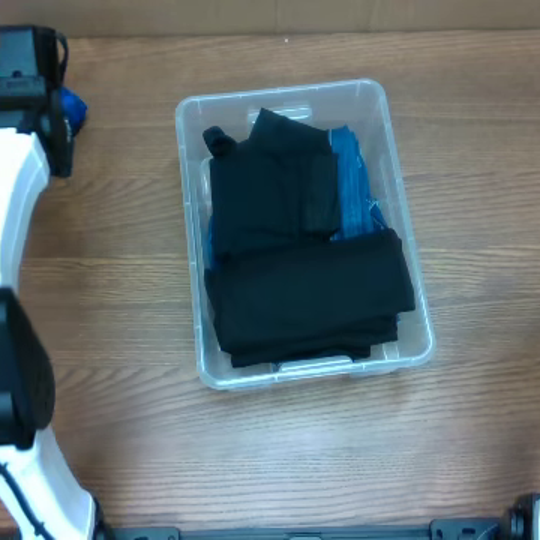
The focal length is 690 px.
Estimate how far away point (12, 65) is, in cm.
64.7
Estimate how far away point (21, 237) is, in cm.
55.5
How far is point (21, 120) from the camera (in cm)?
58.8
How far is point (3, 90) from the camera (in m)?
0.650
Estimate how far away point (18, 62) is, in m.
0.647
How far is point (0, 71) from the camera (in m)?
0.648
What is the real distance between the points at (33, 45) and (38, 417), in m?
0.355
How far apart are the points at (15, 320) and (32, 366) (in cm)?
4.5
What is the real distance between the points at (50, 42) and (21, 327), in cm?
32.9
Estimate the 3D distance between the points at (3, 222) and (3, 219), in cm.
0.3
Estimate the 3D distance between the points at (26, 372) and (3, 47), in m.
0.333
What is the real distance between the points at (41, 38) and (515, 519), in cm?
67.7
